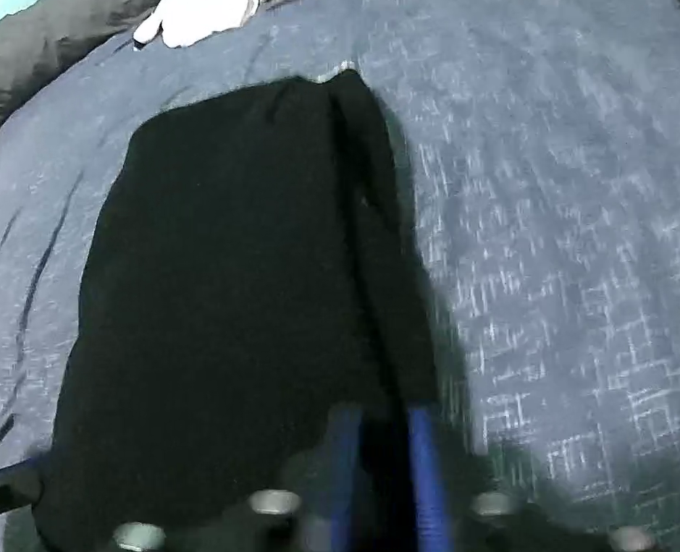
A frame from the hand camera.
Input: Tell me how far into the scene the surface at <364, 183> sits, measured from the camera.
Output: Approx. 21.5cm
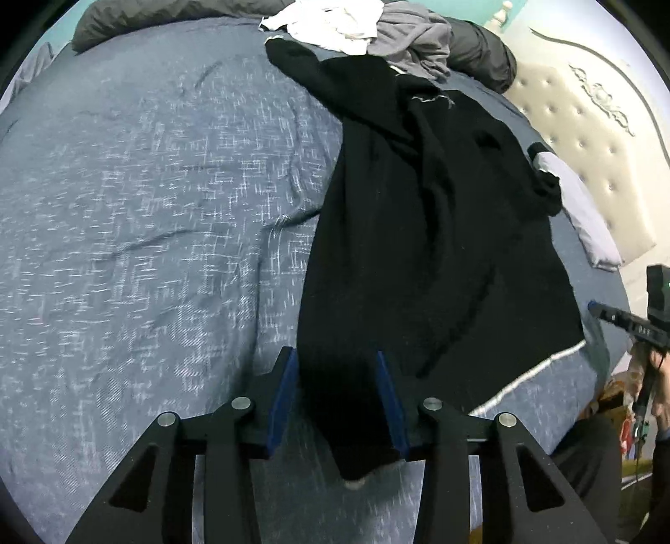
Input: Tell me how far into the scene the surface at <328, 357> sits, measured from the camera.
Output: Approx. 15.5cm
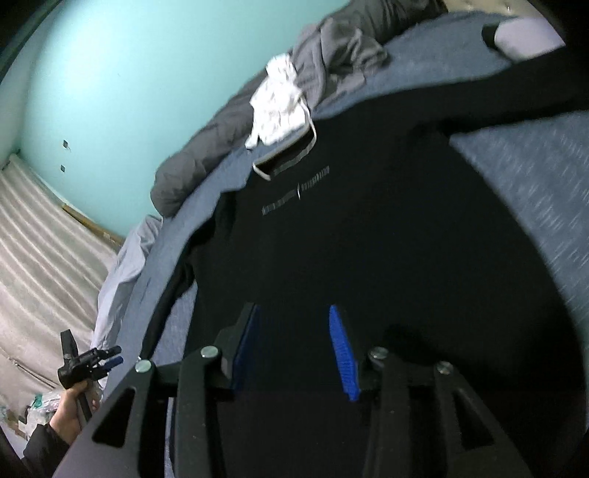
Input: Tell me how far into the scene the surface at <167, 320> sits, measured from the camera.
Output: Approx. 45.8cm
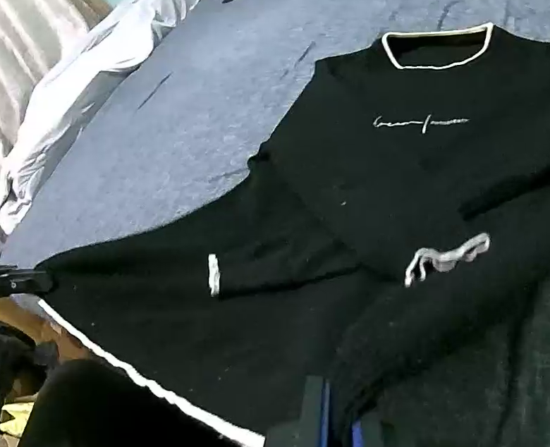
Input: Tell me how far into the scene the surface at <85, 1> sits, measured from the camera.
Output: Approx. 196.5cm
